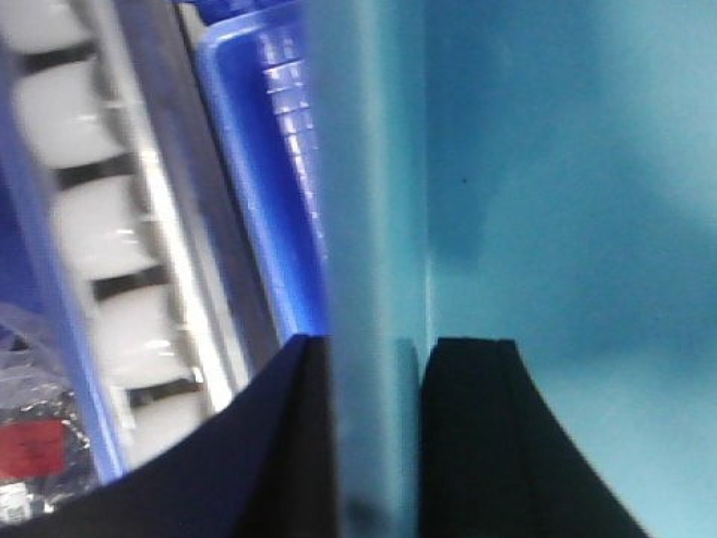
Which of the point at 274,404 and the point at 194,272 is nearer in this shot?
the point at 274,404

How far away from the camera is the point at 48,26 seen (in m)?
0.239

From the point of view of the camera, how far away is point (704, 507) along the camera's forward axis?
17.2cm

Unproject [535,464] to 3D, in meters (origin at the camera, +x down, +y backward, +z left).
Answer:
(0.021, -0.082, -0.020)

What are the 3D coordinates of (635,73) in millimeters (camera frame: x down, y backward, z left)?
(-39, -144, -56)

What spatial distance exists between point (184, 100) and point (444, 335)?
0.418 ft

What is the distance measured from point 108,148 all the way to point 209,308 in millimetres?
59

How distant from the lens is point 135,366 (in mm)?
235

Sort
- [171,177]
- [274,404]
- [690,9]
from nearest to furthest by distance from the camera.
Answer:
1. [274,404]
2. [690,9]
3. [171,177]

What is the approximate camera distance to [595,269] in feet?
0.519

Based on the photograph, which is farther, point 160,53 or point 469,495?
point 160,53

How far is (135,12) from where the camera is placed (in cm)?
23.5

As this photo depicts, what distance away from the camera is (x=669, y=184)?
15.0 cm

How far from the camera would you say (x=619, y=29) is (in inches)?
5.61

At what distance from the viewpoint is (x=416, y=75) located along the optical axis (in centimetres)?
14.3

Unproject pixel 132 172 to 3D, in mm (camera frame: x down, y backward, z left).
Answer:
(-30, -235, 71)

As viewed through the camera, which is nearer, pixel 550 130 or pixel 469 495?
pixel 469 495

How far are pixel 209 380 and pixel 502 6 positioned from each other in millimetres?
151

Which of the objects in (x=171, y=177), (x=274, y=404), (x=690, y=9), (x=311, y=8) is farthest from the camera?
(x=171, y=177)

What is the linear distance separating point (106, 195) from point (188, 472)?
0.173m

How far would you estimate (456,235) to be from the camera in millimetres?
160

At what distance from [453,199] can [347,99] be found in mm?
89
